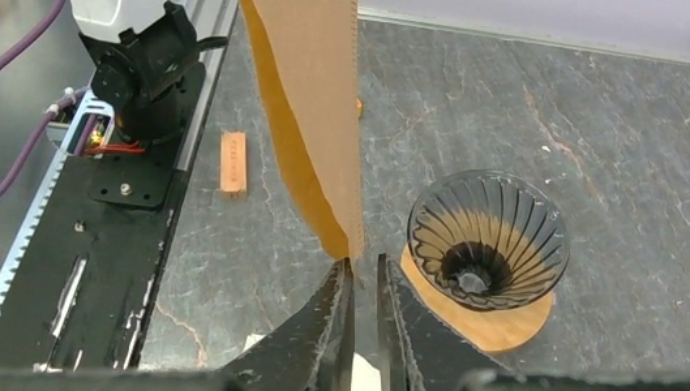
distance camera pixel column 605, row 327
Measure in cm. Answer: 51.7 cm
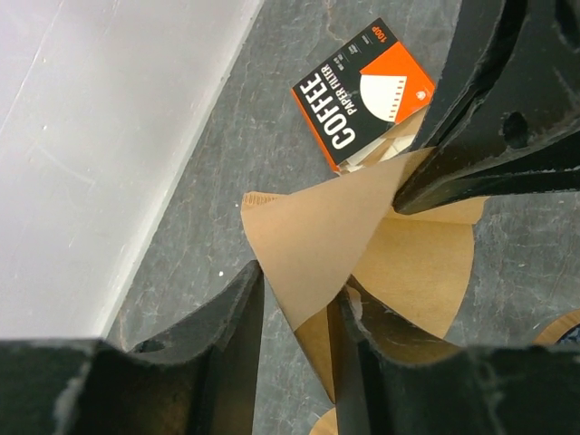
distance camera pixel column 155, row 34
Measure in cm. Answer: 53.1 cm
